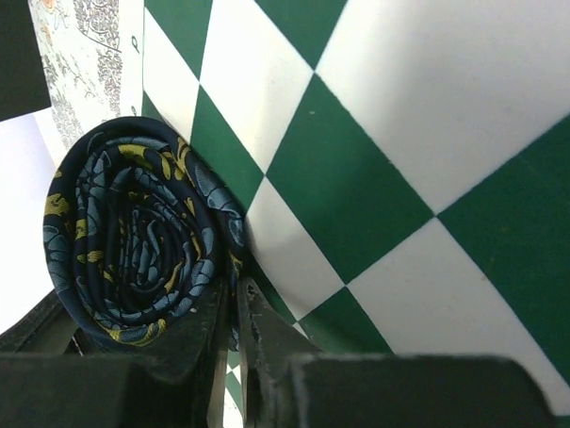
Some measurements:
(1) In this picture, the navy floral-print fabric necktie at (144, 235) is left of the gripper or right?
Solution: From what I can see, left.
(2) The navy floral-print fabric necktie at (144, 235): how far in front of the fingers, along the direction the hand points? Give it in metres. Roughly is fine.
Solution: Around 0.02m to go.
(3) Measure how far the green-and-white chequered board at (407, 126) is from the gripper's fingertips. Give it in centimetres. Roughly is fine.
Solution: About 9cm from the green-and-white chequered board at (407, 126).
